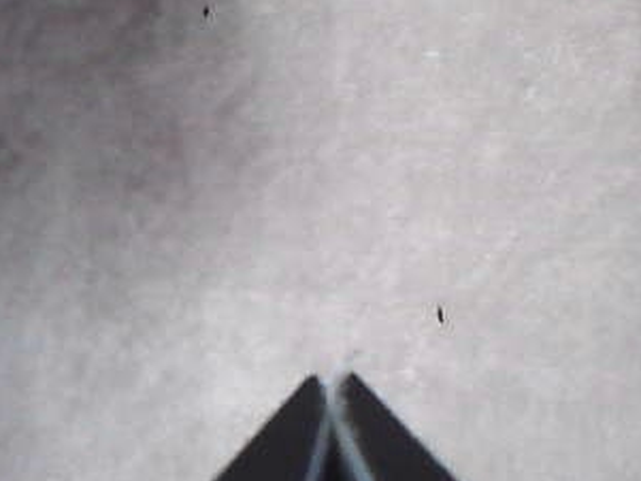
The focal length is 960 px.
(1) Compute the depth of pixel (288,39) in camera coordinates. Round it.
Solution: I'd estimate 39 cm.
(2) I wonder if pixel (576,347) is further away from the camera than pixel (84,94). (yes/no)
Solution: No.
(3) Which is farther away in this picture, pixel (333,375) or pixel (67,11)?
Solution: Pixel (67,11) is more distant.
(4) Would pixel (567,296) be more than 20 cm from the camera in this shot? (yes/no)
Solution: Yes.
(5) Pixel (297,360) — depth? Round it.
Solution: It's roughly 38 cm from the lens.
